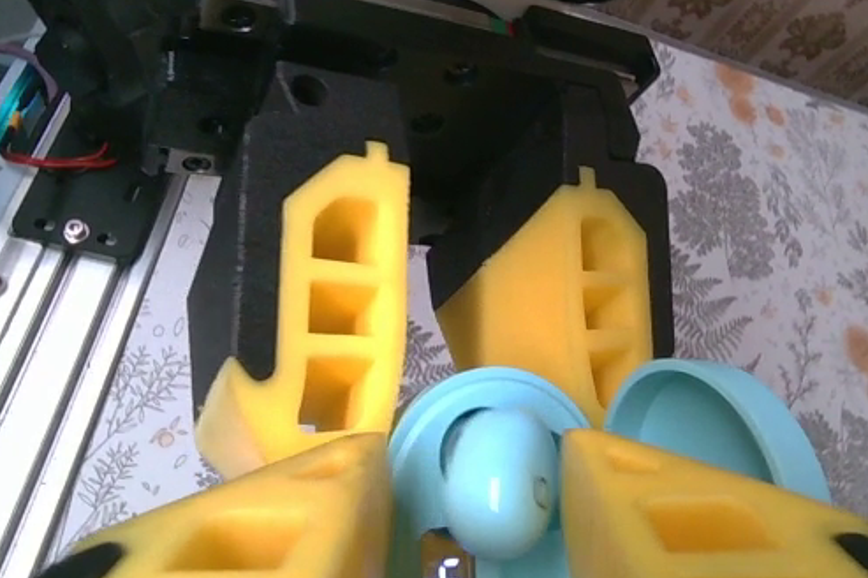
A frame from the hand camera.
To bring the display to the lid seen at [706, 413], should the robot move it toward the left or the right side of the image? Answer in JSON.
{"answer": "right"}
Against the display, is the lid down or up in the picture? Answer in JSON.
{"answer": "up"}
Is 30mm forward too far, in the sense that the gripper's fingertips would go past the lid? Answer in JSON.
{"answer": true}
